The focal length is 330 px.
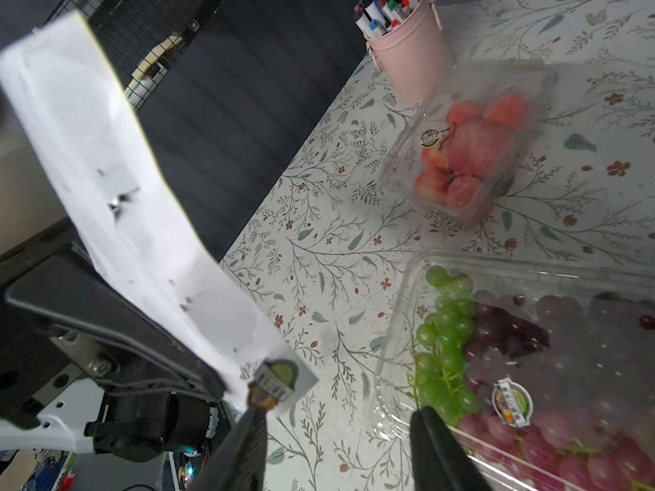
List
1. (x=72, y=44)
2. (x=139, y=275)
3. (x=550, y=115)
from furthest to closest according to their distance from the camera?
1. (x=550, y=115)
2. (x=139, y=275)
3. (x=72, y=44)

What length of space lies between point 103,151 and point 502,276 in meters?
0.326

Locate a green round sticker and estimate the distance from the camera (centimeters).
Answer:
[277,380], 10.8 centimeters

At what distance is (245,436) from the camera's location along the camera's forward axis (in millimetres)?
81

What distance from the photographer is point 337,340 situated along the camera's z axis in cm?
40.4

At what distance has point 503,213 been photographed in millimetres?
337

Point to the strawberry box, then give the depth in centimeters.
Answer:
(470, 140), 31.9 centimeters

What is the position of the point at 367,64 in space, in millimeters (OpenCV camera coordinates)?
(82, -343, 653)

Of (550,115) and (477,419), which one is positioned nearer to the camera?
(477,419)

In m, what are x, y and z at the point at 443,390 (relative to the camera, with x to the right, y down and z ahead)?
(0.098, 0.113, 0.272)

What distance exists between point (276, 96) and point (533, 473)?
67.3 centimetres

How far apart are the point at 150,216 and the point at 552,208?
0.348 metres

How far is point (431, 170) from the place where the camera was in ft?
1.147

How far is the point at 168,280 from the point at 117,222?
1.7 cm

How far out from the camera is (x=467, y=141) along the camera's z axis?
32.0cm

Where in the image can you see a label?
(511, 402)

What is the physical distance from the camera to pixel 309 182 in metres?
0.599

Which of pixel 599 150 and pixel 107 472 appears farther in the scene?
pixel 107 472

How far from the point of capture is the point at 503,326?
0.804 feet

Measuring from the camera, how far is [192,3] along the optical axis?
424 millimetres
